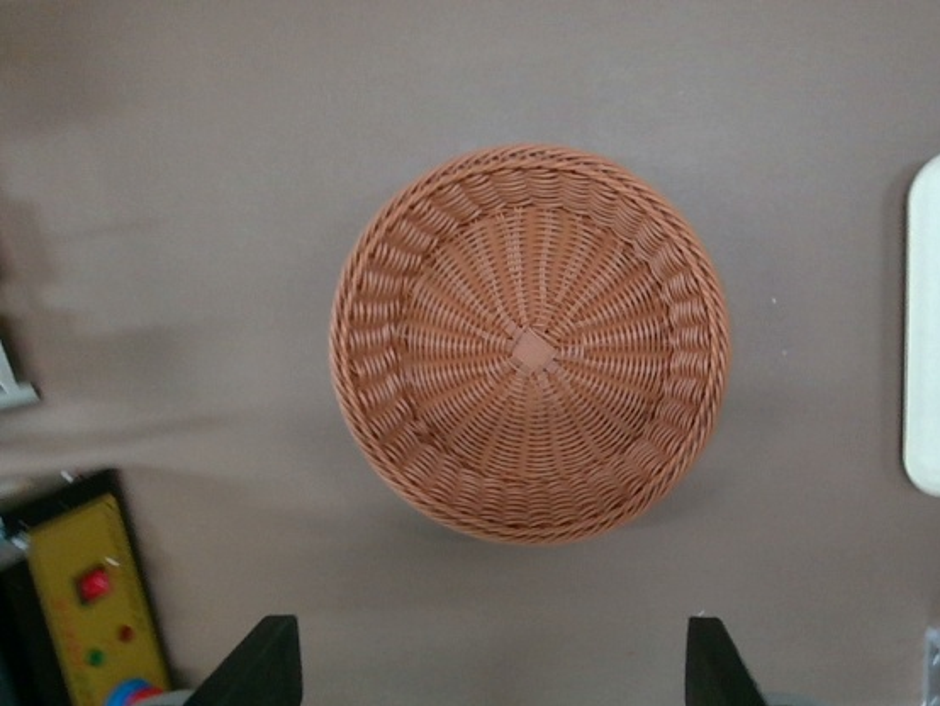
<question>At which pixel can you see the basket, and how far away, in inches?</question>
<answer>(528,338), 20.5 in</answer>
